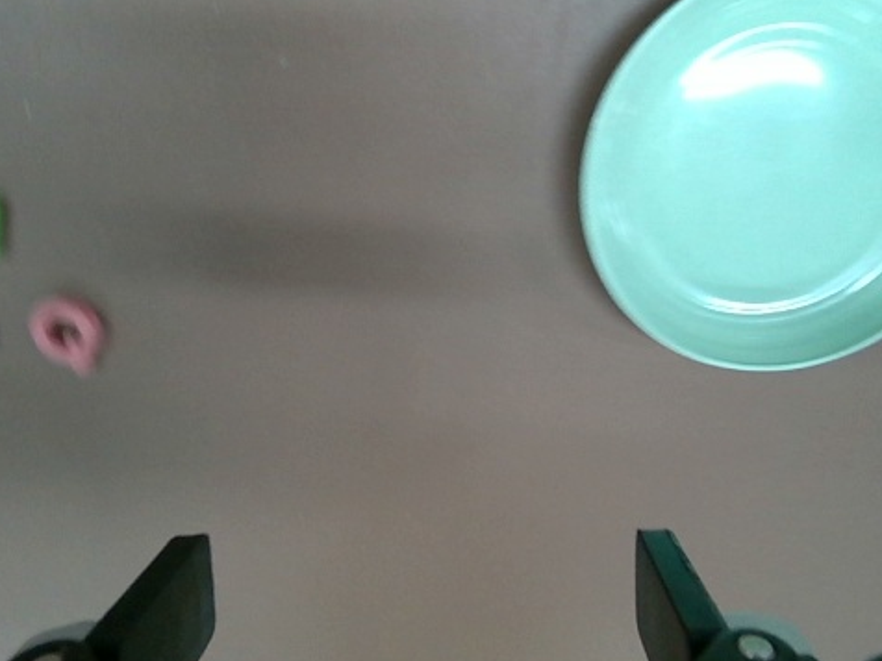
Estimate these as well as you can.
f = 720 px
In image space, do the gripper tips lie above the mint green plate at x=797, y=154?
No.
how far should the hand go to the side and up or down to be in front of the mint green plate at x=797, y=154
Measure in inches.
Right by 7 inches; up by 4 inches.
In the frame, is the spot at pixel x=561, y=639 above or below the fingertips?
Below.
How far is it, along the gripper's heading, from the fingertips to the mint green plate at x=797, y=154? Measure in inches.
8 inches.
